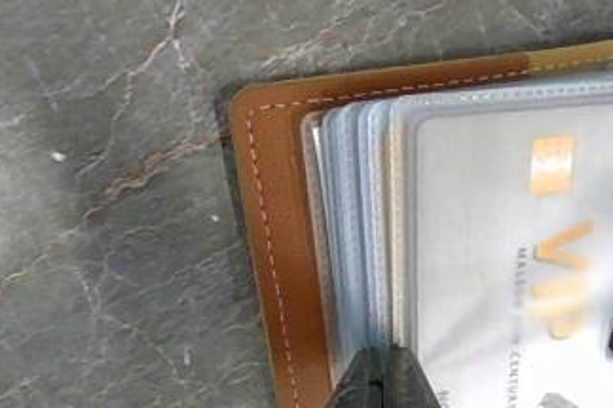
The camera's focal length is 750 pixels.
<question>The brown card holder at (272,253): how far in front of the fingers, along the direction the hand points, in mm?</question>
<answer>approximately 15 mm</answer>
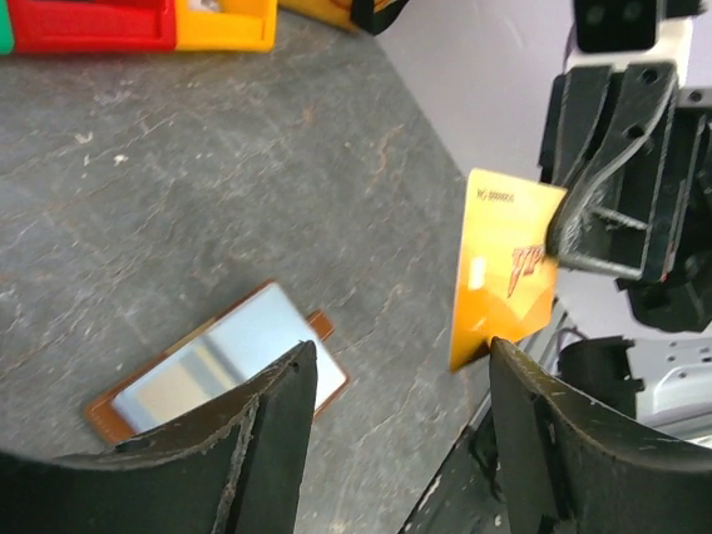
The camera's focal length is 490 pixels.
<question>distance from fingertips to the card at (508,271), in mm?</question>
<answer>approximately 42 mm</answer>
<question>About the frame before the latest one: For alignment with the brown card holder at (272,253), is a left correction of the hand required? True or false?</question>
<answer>true</answer>
